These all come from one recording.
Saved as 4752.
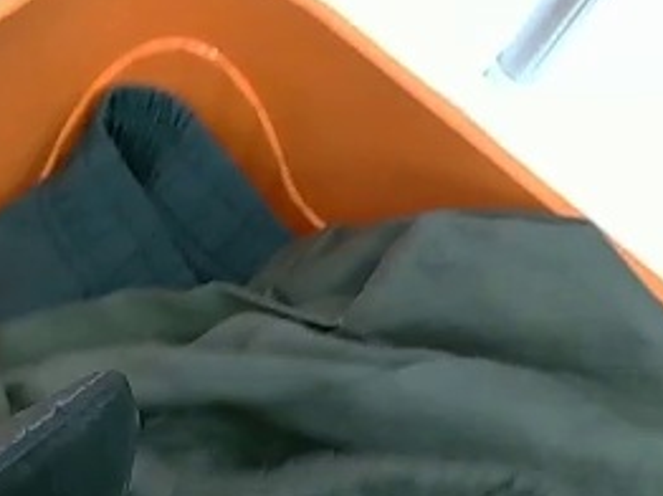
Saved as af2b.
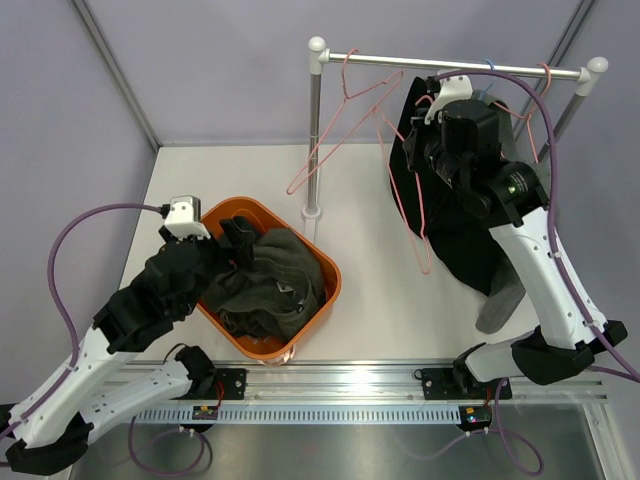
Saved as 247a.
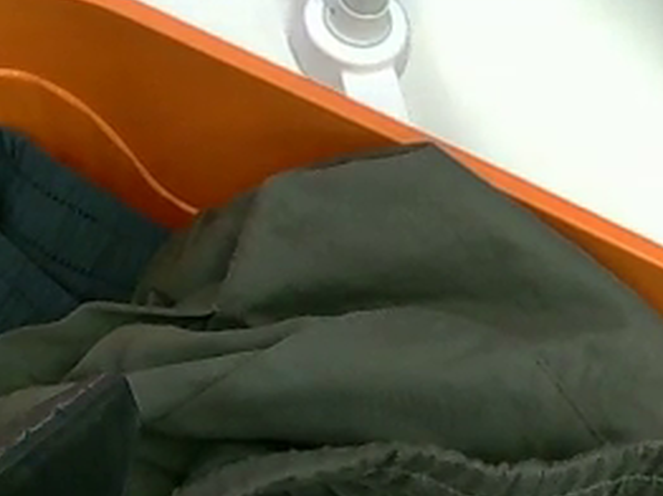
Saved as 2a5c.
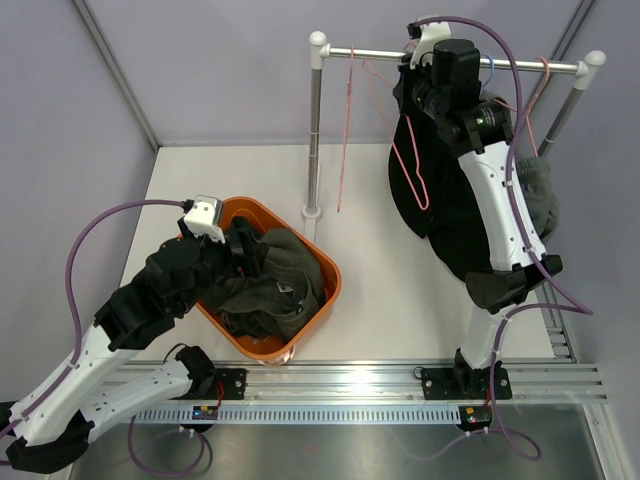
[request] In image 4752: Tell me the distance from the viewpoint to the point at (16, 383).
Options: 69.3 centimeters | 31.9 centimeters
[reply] 31.9 centimeters
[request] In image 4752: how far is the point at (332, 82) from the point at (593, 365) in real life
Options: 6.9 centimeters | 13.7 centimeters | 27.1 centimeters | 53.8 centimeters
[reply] 13.7 centimeters
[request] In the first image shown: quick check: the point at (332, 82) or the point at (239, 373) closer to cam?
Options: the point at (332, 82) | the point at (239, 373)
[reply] the point at (239, 373)
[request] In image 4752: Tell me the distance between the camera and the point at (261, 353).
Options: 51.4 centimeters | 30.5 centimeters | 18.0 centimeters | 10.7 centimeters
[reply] 30.5 centimeters
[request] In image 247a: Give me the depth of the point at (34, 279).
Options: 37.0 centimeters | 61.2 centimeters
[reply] 37.0 centimeters
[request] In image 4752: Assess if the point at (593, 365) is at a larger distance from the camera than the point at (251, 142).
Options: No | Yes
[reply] No
